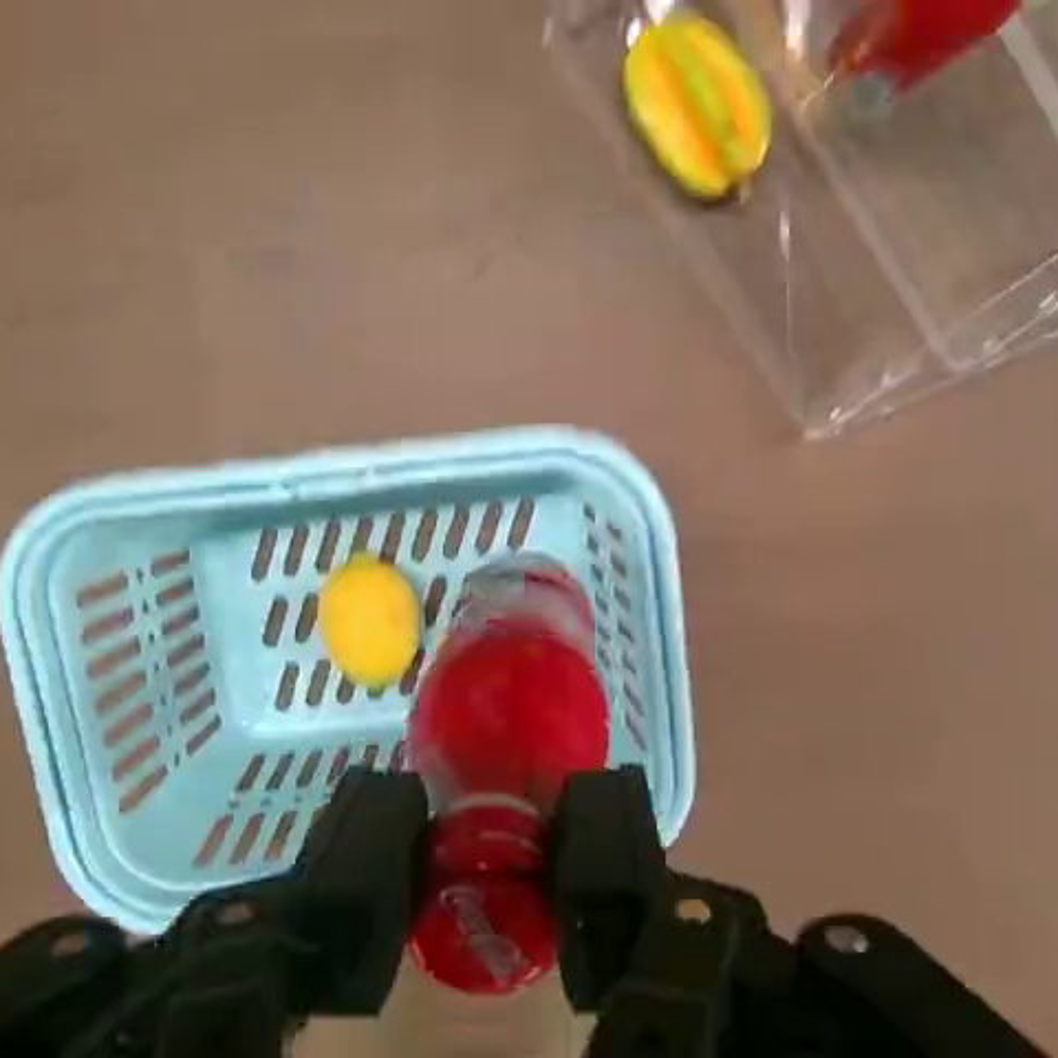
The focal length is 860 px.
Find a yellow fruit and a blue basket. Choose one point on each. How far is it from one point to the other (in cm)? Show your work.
Yellow fruit: pixel (697, 98), depth ≈ 48.2 cm
Blue basket: pixel (192, 721), depth ≈ 53.9 cm
Offset across the image ≈ 48.0 cm
Depth offset = 53.9 − 48.2 = 5.7 cm
Total distance = √(offset across the image² + depth offset²) = √(48.0² + 5.7²) = 48.3 cm
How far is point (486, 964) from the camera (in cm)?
12.4
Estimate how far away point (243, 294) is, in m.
0.553
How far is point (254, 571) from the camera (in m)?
0.581
